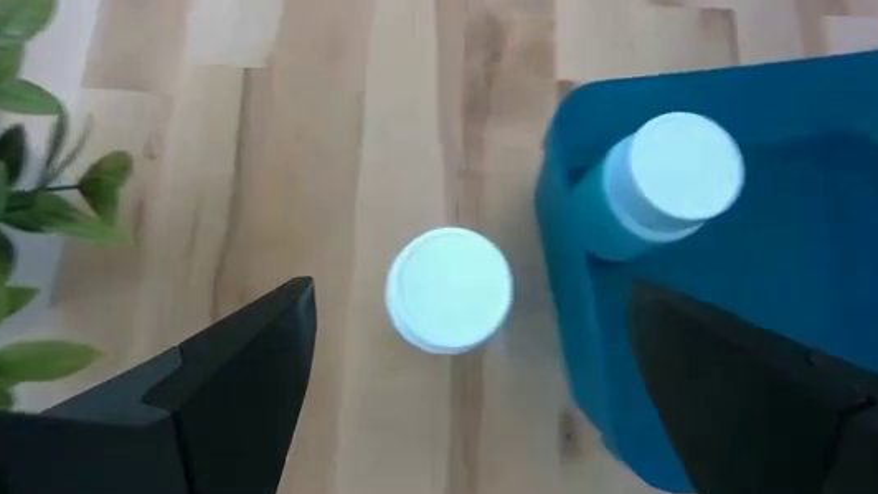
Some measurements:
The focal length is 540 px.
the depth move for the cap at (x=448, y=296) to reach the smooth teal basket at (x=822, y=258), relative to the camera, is farther
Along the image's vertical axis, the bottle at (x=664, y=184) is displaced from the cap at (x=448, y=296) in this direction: up.
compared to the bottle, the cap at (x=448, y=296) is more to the left in this shot.
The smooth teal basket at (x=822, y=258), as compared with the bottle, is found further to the right in the image.
